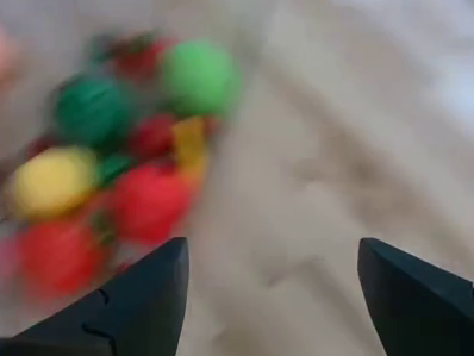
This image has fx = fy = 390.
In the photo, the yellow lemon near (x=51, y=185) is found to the left of the gripper.
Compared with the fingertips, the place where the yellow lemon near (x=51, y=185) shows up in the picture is higher.
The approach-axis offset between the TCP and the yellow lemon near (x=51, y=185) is 15.9 centimeters.
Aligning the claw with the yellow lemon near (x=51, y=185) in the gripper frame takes 14.9 centimeters left and 3.9 centimeters down.
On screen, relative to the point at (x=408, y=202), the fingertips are lower.
